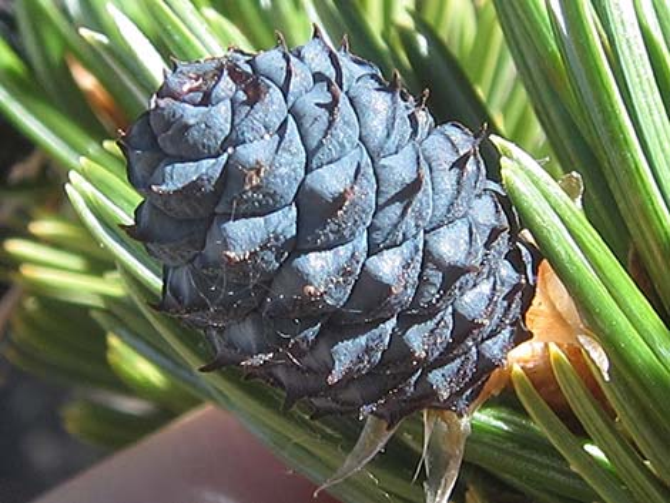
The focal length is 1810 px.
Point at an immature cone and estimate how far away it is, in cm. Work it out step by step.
Pixel: (327, 230)
Edges: (156, 96), (495, 366)
Apparent size = √((495 − 156)² + (366 − 96)²) = 433 px
True size ≈ 2.1 cm
Distance from the camera = focal length × true size ÷ apparent size = 1810 × 2.1 ÷ 433 = 8.8 cm
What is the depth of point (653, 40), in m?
0.097
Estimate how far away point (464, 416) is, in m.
0.095
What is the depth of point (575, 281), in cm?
8.8
